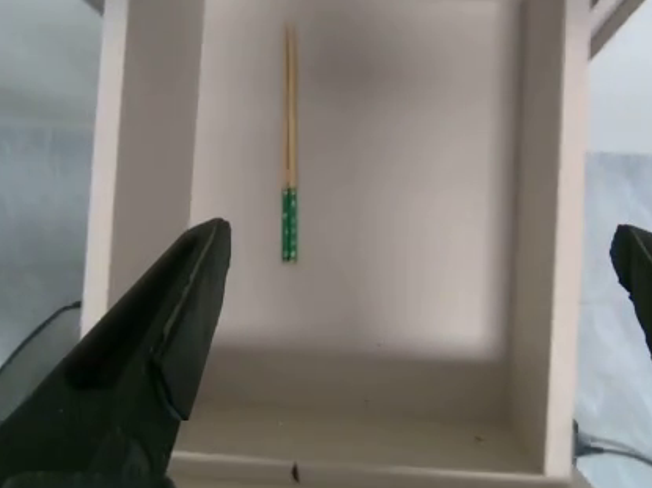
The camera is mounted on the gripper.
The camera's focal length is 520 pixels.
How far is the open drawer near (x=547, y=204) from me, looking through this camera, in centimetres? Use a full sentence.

The estimated depth of the open drawer near (x=547, y=204) from the camera is 36.5 cm.

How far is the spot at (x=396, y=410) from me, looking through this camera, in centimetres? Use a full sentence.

The estimated depth of the spot at (x=396, y=410) from the camera is 49.0 cm.

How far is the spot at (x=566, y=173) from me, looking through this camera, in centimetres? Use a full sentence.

The estimated depth of the spot at (x=566, y=173) from the camera is 33.8 cm.

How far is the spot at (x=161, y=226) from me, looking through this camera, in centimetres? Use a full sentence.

The estimated depth of the spot at (x=161, y=226) from the camera is 45.4 cm.

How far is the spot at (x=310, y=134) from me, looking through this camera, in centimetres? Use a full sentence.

The estimated depth of the spot at (x=310, y=134) from the camera is 49.5 cm.

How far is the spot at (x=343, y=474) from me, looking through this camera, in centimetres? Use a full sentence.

The estimated depth of the spot at (x=343, y=474) from the camera is 36.8 cm.

